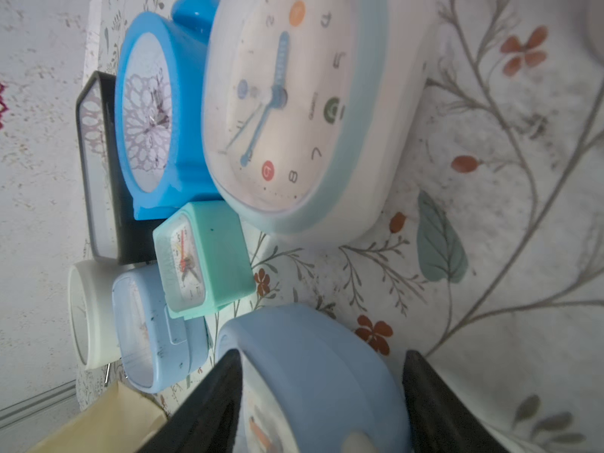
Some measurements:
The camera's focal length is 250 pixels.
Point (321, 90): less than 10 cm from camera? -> yes
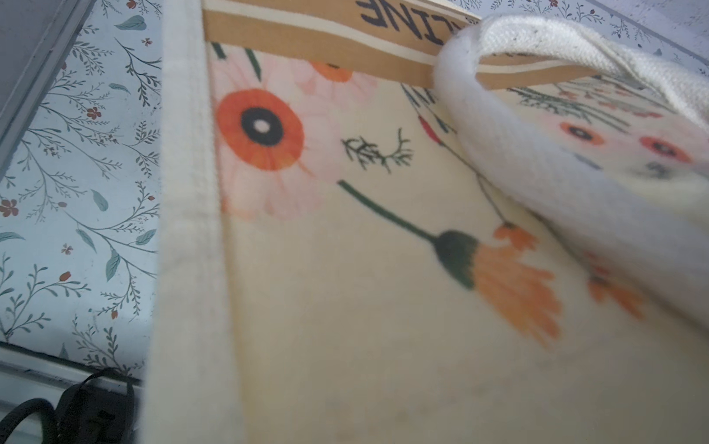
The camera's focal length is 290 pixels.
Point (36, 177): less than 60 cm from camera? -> yes
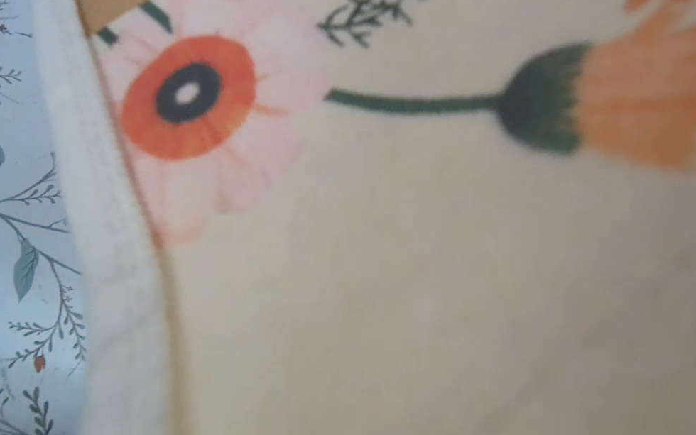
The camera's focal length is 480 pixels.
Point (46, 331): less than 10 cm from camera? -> no
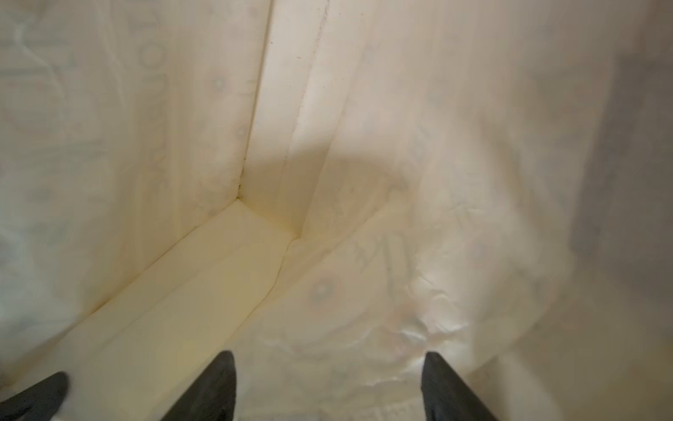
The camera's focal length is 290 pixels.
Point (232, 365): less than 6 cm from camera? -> no
